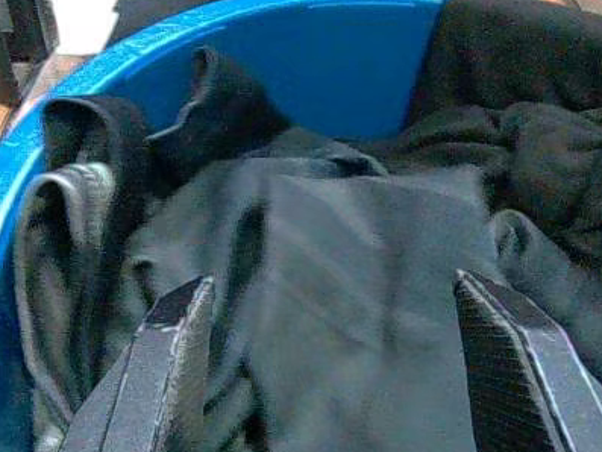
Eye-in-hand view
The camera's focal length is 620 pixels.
Input: Estimate the distance from the camera to point (85, 184).
Output: Approx. 6 in
Input: If I'm looking through this camera, how far away is point (76, 137)?
Output: Approx. 7 in
Input: Tell me: point (14, 392) or point (367, 255), which is nearer the camera?
Output: Point (14, 392)
Input: what depth is point (59, 119) at
Output: Approx. 7 in
